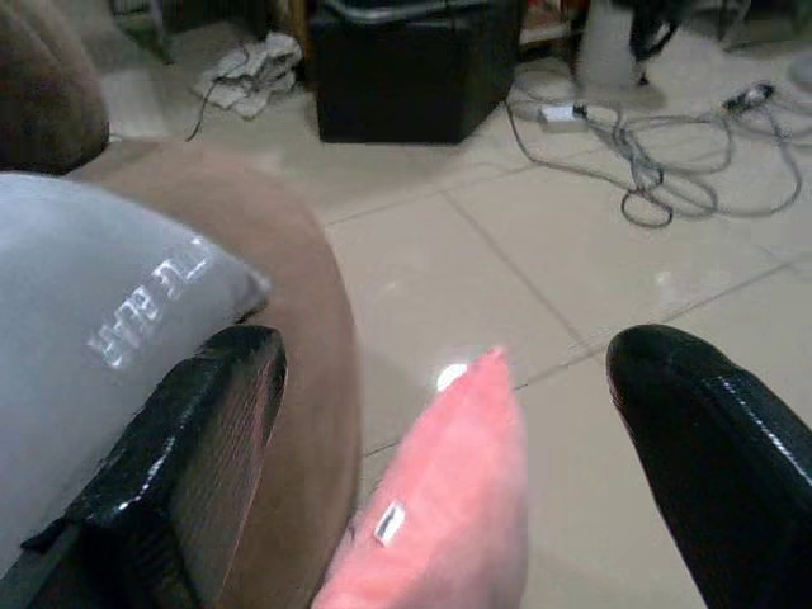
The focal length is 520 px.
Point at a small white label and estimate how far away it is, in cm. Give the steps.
Position in the image: (393, 519)
Opposite edges: (379, 541), (401, 505)
Apparent span = √((401 - 379)² + (541 - 505)²) = 42 px
True span ≈ 3.1 cm
Distance = focal length × true span / apparent span = 520 × 3.1 / 42 = 38.4 cm
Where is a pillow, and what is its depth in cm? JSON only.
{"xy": [438, 539], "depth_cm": 40.2}
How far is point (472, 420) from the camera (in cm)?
47.0
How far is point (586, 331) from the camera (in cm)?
100.2
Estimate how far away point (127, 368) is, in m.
0.293
